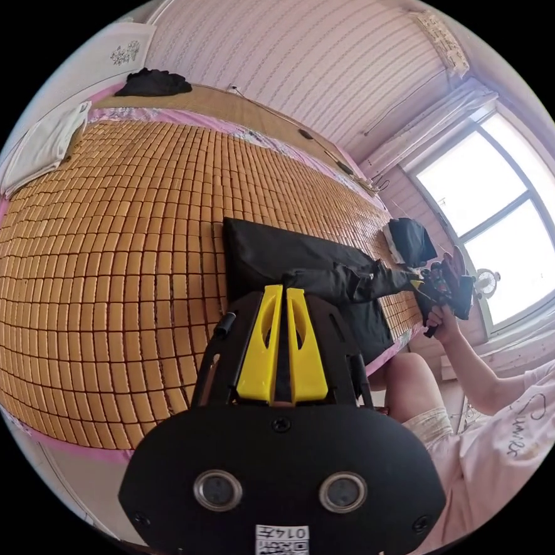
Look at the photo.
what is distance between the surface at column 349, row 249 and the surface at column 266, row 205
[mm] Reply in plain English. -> A straight line from the surface at column 349, row 249 to the surface at column 266, row 205 would be 320 mm long.
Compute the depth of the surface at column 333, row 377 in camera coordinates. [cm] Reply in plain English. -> The camera is separated from the surface at column 333, row 377 by 6.2 cm.
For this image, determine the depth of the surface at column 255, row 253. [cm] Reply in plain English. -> The distance from the camera to the surface at column 255, row 253 is 34.3 cm.
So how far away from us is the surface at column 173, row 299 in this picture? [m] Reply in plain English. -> The surface at column 173, row 299 has a depth from the camera of 0.244 m.
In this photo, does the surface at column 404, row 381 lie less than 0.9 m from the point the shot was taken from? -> yes
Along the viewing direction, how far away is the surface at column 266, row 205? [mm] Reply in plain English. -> The surface at column 266, row 205 is at a depth of 462 mm.
